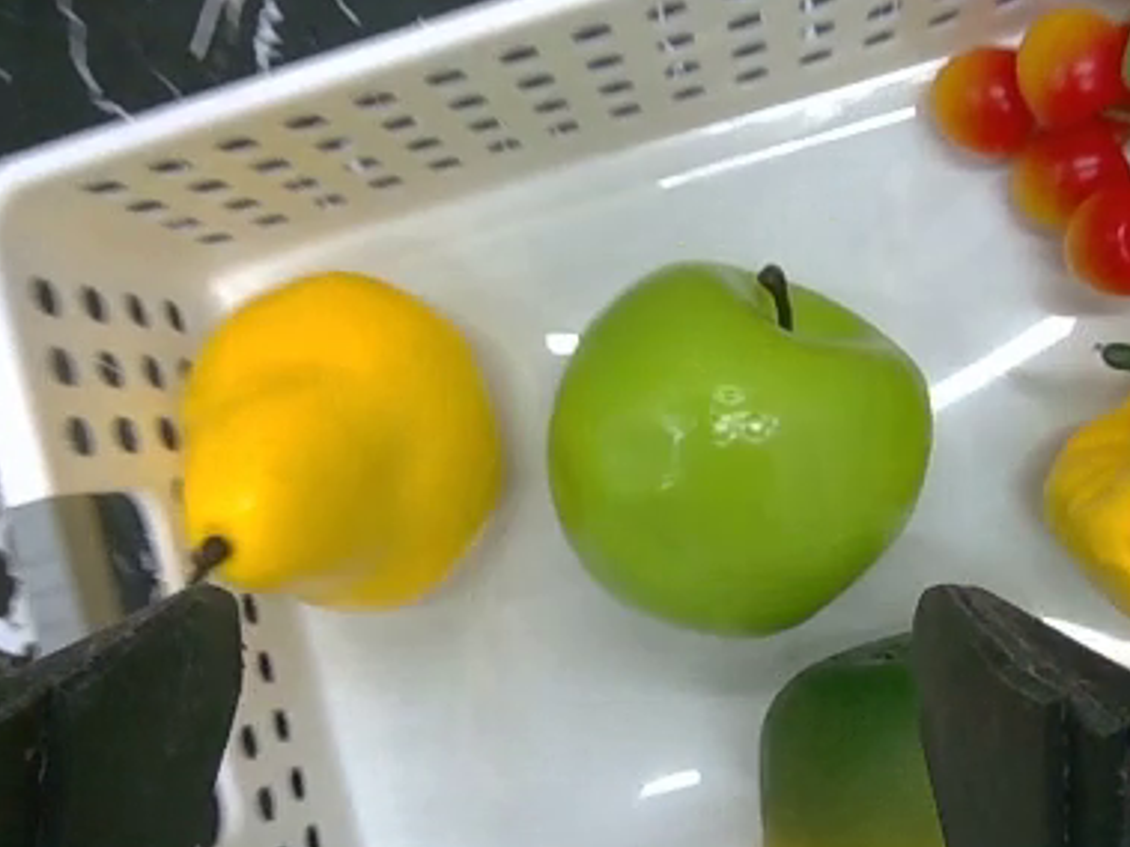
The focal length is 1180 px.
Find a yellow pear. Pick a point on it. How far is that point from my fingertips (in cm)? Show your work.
Where the fingertips would meet: at (576, 605), depth ~ 14.9 cm
Yellow pear: at (335, 436), depth ~ 22.6 cm
Forward = object depth - fingertip depth = 22.6 - 14.9 = 7.7 cm
Right of the fingertips ~ -5.1 cm
Down from the fingertips ~ -2.4 cm
Total distance = sqrt(forward**2 + right**2 + down**2) = sqrt(7.7**2 + (-5.1)**2 + (-2.4)**2) = 9.5 cm
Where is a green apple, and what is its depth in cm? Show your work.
Location: (734, 445)
Opposite edges: (571, 358), (890, 546)
Span in pixels = sqrt((890 - 571)**2 + (546 - 358)**2) = 370 px
Actual span ~ 7.3 cm
Distance = focal length * actual span / span in pixels = 1180 * 7.3 / 370 = 23.3 cm
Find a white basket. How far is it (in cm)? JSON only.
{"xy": [669, 31], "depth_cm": 23.0}
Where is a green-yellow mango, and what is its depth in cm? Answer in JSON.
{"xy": [866, 803], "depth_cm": 22.0}
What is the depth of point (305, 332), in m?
0.244
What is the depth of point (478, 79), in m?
0.231
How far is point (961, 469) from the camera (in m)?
0.282
